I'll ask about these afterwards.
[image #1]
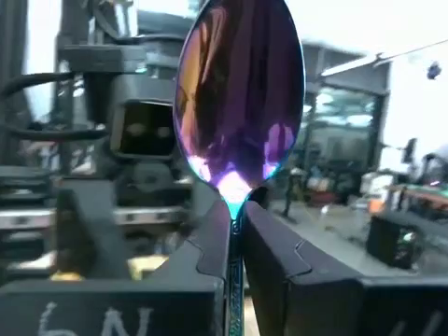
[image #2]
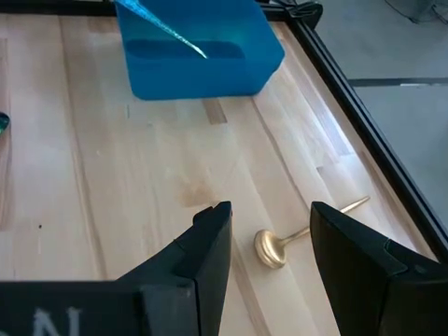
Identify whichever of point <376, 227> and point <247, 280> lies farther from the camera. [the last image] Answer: Point <376, 227> sits farther back.
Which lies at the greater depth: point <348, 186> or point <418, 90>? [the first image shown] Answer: point <348, 186>
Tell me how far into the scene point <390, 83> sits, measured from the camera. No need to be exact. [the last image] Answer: 7 ft from the camera.
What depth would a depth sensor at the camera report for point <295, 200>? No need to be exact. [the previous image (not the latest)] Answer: It's roughly 18 ft from the lens.
